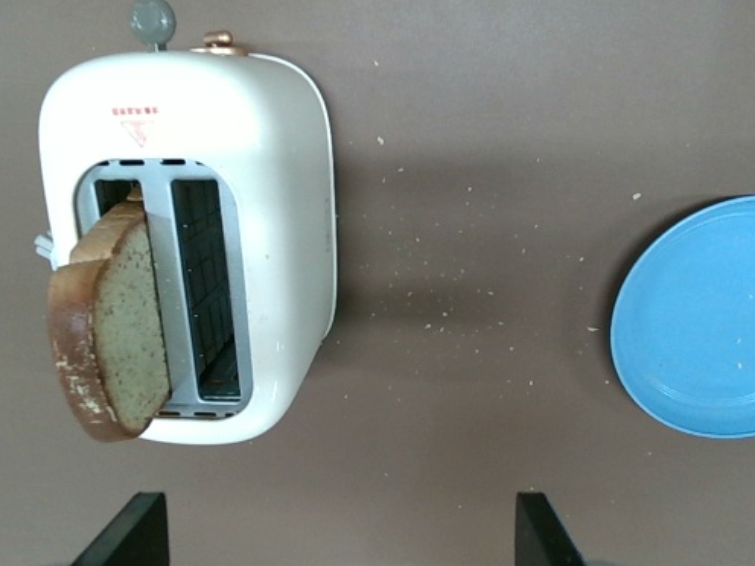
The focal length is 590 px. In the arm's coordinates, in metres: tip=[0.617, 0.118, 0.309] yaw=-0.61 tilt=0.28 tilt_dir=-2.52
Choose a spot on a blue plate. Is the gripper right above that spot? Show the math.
Blue plate: pixel (735, 337)
Where the gripper would land: (405, 220)
Offset right in the picture: about 0.263 m
Offset up in the picture: about -0.093 m
Picture right, in the arm's axes = (cos(yaw), sin(yaw)) = (cos(-0.61), sin(-0.61)) = (0.820, -0.573)
Picture up, in the arm's axes = (-sin(yaw), cos(yaw)) = (0.573, 0.820)
Move = offset right * picture right + offset up * picture up = 0.263 * (0.820, -0.573) + (-0.093) * (0.573, 0.820) = (0.162, -0.227) m
Target = tip + move = (0.617, 0.118) + (0.162, -0.227) = (0.779, -0.109) m
Length of the move = sqrt(0.162^2 + (-0.227)^2) = 0.279 m
Lined up (within 0.02 m)? 0.279 >= 0.02, so no
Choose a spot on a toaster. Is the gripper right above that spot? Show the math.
Toaster: pixel (218, 131)
Where the gripper would land: (405, 220)
Offset right in the picture: about -0.082 m
Offset up in the picture: about 0.086 m
Picture right, in the arm's axes = (cos(yaw), sin(yaw)) = (cos(-0.61), sin(-0.61)) = (0.820, -0.573)
Picture up, in the arm's axes = (-sin(yaw), cos(yaw)) = (0.573, 0.820)
Move = offset right * picture right + offset up * picture up = -0.082 * (0.820, -0.573) + 0.086 * (0.573, 0.820) = (-0.018, 0.118) m
Target = tip + move = (0.617, 0.118) + (-0.018, 0.118) = (0.599, 0.236) m
Length of the move = sqrt((-0.018)^2 + 0.118^2) = 0.119 m
Lined up (within 0.02 m)? 0.119 >= 0.02, so no
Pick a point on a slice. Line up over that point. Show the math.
Slice: pixel (104, 305)
Where the gripper would land: (405, 220)
Offset right in the picture: about -0.123 m
Offset up in the picture: about 0.017 m (measured parallel to the ground, though from here the point appears below the landing spot)
Picture right, in the arm's axes = (cos(yaw), sin(yaw)) = (cos(-0.61), sin(-0.61)) = (0.820, -0.573)
Picture up, in the arm's axes = (-sin(yaw), cos(yaw)) = (0.573, 0.820)
Move = offset right * picture right + offset up * picture up = -0.123 * (0.820, -0.573) + 0.017 * (0.573, 0.820) = (-0.091, 0.084) m
Target = tip + move = (0.617, 0.118) + (-0.091, 0.084) = (0.526, 0.202) m
Length of the move = sqrt((-0.091)^2 + 0.084^2) = 0.124 m
Lined up to begin with (within 0.02 m)? 0.124 >= 0.02, so no
